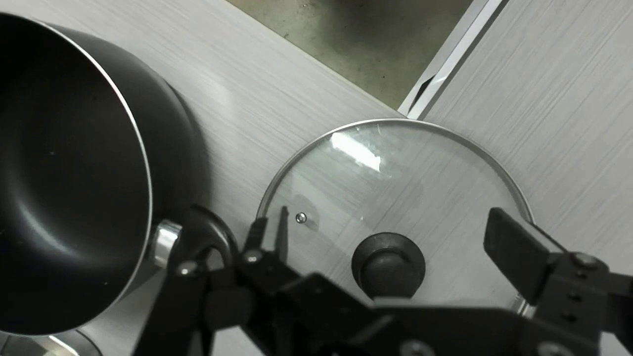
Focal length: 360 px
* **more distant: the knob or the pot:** the pot
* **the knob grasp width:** 58 millimetres
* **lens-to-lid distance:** 313 millimetres
